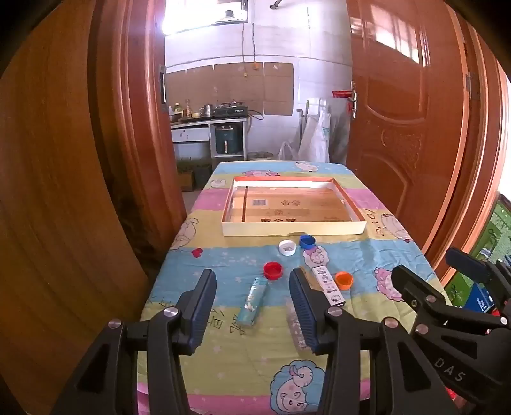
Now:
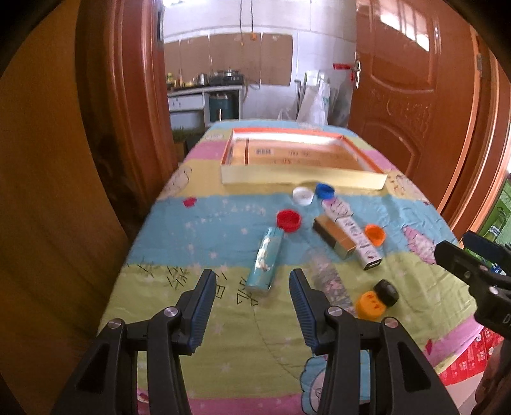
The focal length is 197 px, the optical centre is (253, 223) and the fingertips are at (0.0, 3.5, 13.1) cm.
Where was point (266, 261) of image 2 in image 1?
[252, 304]
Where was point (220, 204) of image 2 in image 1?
[221, 255]
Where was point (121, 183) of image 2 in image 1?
[140, 231]
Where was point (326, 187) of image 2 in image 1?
[308, 238]
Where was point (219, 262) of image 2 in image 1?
[218, 303]
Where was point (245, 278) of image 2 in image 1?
[236, 315]
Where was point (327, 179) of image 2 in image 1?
[311, 229]
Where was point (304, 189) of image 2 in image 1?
[289, 241]
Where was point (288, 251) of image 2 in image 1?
[270, 296]
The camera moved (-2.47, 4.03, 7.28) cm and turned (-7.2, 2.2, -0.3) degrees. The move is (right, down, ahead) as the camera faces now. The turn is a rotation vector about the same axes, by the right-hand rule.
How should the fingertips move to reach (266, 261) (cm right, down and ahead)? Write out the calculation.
Same point in image 1: (252, 304)
Lens distortion: small
With the camera's turn undone = (252, 304) rotated by (7.2, -2.2, 0.3) degrees = (244, 276)
Shift in x = 244 - 266 = -22 px
Pixels from centre = 244 - 253 = -9 px
Depth = (focal length × move right - pixels from centre × move ahead) / shift = (197 × (-2.47) - (-9) × 7.28) / (-22) = (-486.59 - (-65.52)) / (-22) = -421.07 / (-22) = 19.1 cm
Right of the camera = (x - centre x) × depth / focal length = (266 - 253) × 19.1 / 197 = 1.3 cm
Down from the camera = (y - centre y) × depth / focal length = (261 - 223) × 19.1 / 197 = 3.7 cm
From the fingertips = (right, down, depth) - fingertips = (1.3, 3.7, 19.1) - (0.0, 3.5, 13.1) = (1.3, 0.2, 6.0) cm
Would the fingertips close on that exact spot? no
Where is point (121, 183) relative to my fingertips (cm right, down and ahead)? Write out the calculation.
Same point in image 1: (140, 231)
Lens distortion: too large to triangulate
Estimated depth ≈ 20.6 cm
Right of the camera ≈ -16.9 cm
Down from the camera ≈ -5.1 cm
From the fingertips = (right, down, depth) - fingertips = (-16.9, -5.1, 20.6) - (0.0, 3.5, 13.1) = (-16.9, -8.6, 7.5) cm
Would the fingertips close on that exact spot? no
